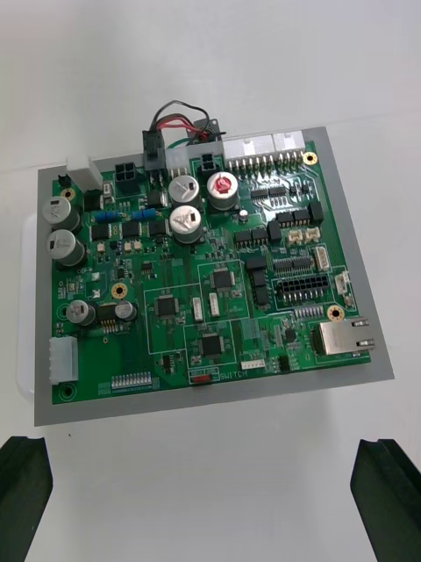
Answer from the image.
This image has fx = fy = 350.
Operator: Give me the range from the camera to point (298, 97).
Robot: 409mm, roughly.
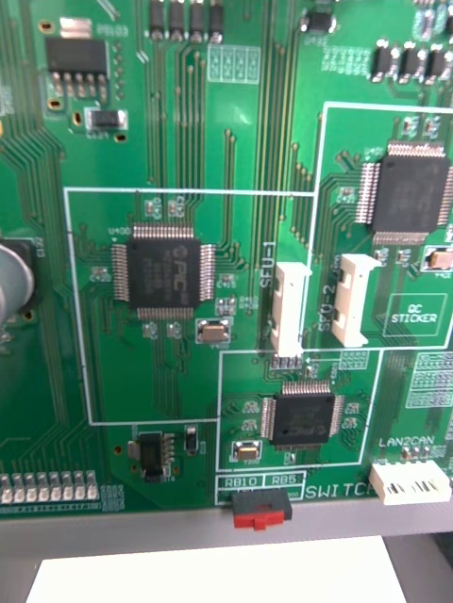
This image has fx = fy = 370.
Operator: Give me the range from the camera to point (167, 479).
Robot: 63mm, roughly.
